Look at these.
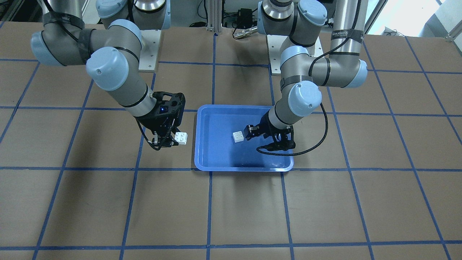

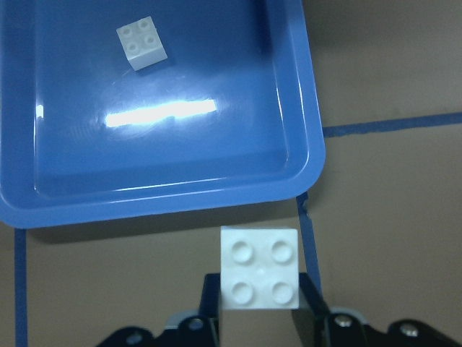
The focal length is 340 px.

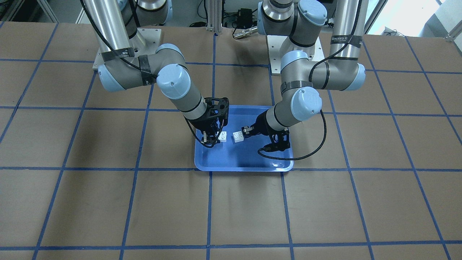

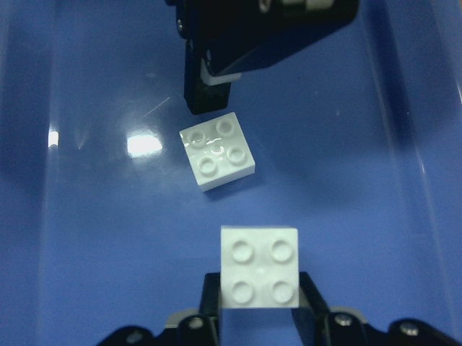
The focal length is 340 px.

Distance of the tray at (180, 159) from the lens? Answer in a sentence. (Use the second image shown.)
Its depth is about 28.4cm.
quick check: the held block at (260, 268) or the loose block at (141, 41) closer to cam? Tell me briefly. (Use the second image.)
The held block, by the look of it.
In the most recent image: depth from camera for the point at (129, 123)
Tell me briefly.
Estimated at 20.1cm.
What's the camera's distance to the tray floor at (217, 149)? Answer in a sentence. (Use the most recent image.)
It's about 17.5cm away.
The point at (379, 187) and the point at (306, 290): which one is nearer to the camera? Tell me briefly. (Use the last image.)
The point at (306, 290), by the look of it.
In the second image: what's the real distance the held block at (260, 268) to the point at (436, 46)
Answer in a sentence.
My estimate is 27.5cm.
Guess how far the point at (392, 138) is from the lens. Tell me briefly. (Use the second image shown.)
28.3cm from the camera.
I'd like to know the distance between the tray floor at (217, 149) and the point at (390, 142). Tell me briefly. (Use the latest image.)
Estimated: 10.0cm.
